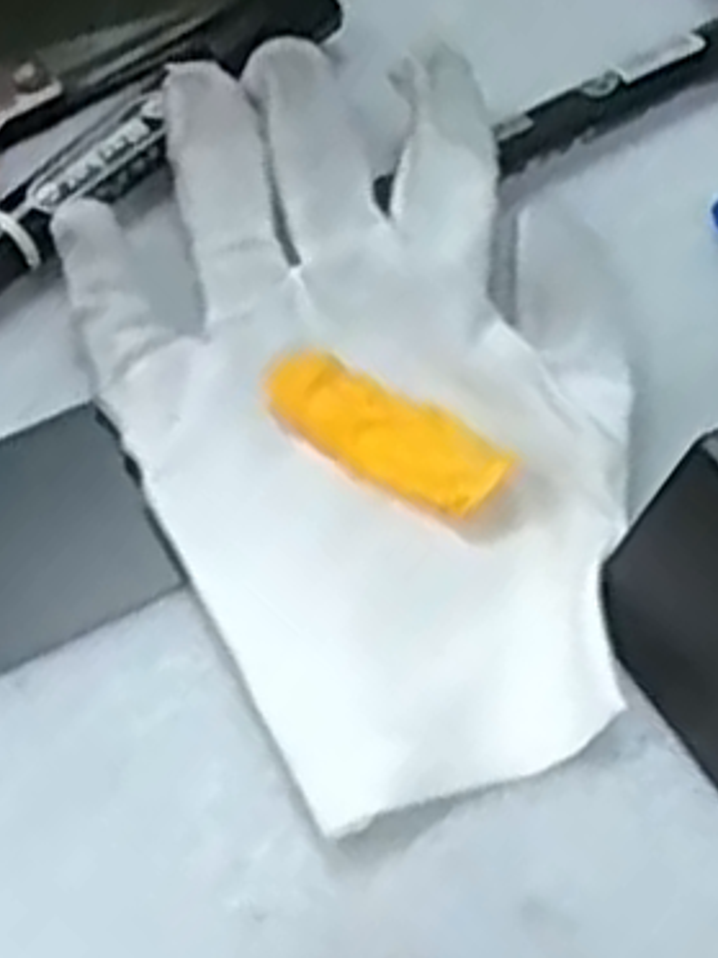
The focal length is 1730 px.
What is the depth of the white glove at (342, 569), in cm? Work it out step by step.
Edges: (186, 66), (539, 773)
Real size: about 17.3 cm
Size in the image = sqrt((539 - 186)^2 + (773 - 66)^2) = 790 px
Depth = focal length * real size / size in the image = 1730 * 17.3 / 790 = 37.9 cm
